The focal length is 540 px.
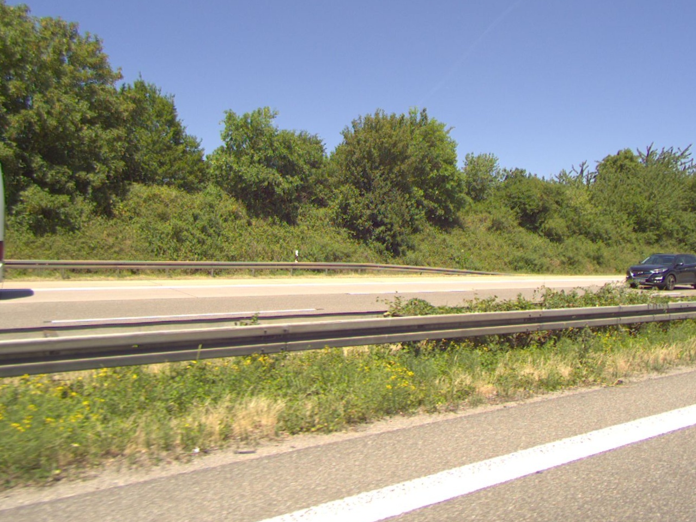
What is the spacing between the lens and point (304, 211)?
109 ft

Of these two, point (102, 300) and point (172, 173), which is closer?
point (102, 300)

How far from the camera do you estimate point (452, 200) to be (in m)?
39.5

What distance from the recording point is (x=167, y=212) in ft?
90.7

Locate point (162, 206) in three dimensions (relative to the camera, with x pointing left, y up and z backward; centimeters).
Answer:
(955, 271, -2737)

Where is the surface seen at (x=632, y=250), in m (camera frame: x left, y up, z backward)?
(-25.36, 0.92, -48.57)

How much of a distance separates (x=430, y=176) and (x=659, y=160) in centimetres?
3475

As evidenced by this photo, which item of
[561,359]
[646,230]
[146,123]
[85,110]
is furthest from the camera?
[646,230]

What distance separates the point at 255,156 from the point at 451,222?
53.4ft

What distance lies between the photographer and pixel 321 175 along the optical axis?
35.7 meters

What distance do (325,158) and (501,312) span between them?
101 feet

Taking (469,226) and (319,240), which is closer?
(319,240)

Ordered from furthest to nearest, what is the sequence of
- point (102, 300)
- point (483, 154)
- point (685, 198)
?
point (483, 154)
point (685, 198)
point (102, 300)

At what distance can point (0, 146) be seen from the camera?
2344 centimetres

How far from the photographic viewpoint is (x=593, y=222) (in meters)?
47.0

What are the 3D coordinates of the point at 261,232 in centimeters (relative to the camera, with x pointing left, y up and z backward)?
(481, 153, -2978)

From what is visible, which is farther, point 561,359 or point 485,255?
point 485,255

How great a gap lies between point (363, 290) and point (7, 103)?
71.2ft

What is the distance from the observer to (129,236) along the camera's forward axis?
25.9 metres

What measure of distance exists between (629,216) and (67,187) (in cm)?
5142

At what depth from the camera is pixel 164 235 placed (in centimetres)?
2655

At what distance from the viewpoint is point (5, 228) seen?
13.5 m

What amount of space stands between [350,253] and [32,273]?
1983cm
